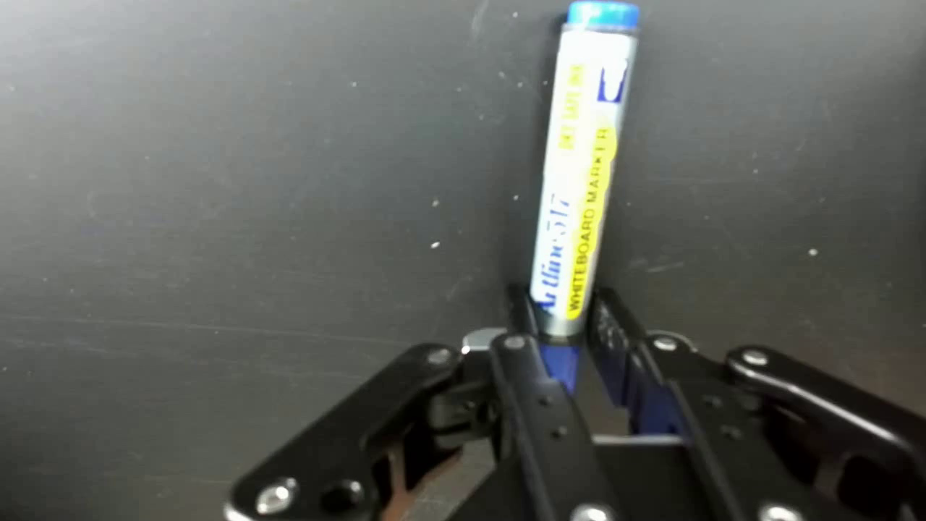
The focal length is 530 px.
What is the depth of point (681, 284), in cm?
17.3
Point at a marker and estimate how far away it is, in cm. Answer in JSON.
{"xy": [599, 27], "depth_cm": 12.9}
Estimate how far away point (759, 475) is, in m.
0.077
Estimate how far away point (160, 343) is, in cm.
17.1
